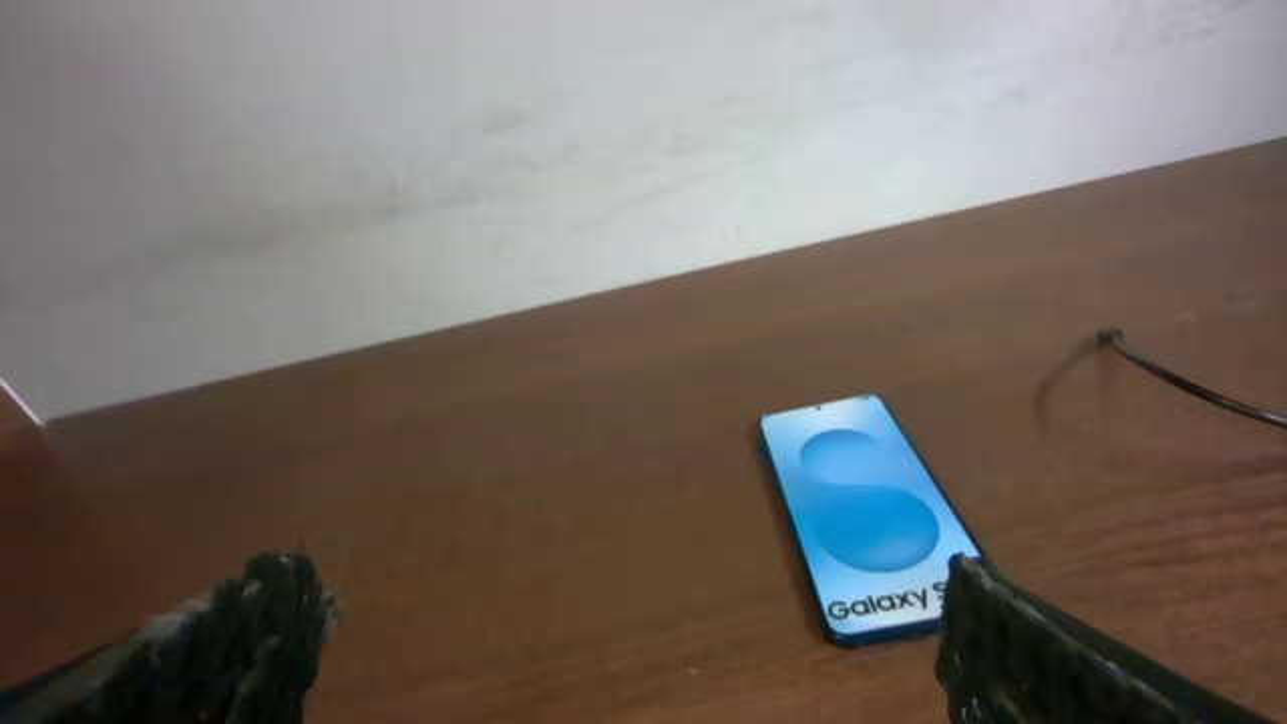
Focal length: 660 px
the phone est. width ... 8 cm.
